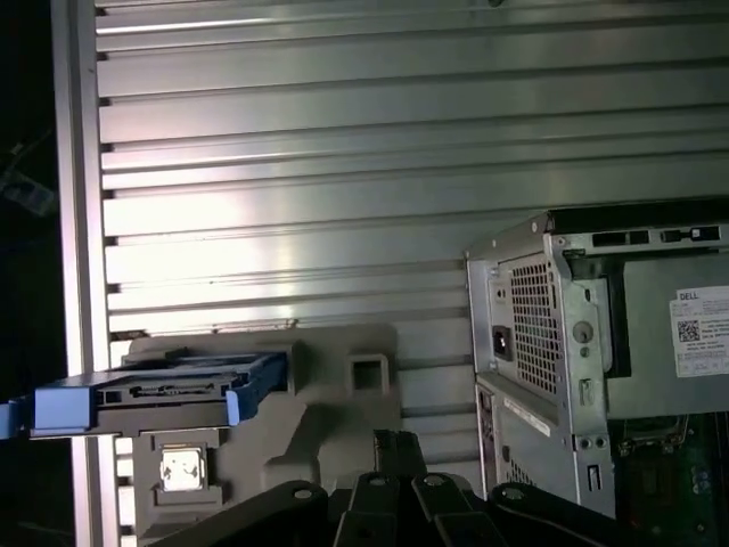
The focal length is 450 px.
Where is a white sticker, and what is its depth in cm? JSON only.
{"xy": [699, 312], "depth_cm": 21.7}
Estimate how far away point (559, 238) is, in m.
0.21
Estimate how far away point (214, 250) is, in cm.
37.6
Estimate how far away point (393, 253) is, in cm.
37.7
